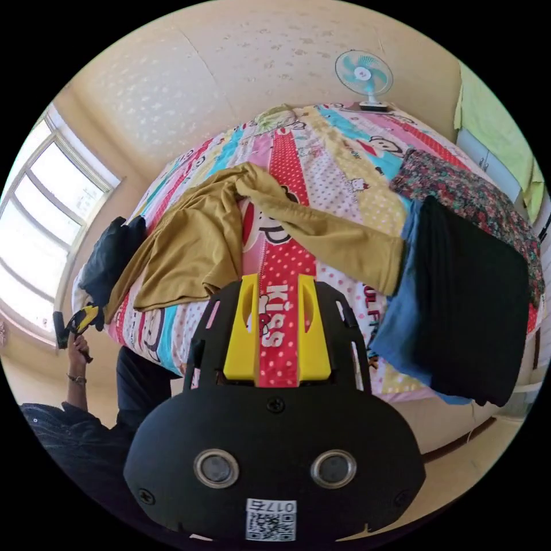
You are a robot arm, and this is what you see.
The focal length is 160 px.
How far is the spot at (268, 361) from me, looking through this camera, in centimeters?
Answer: 23.1 centimeters
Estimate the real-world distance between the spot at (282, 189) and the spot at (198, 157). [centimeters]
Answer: 91.7 centimeters
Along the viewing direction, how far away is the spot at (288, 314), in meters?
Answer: 0.251 meters
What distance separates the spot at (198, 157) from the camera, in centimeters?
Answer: 83.8 centimeters
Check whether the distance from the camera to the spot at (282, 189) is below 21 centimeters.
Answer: nope
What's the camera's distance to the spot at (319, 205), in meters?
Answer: 0.333 meters
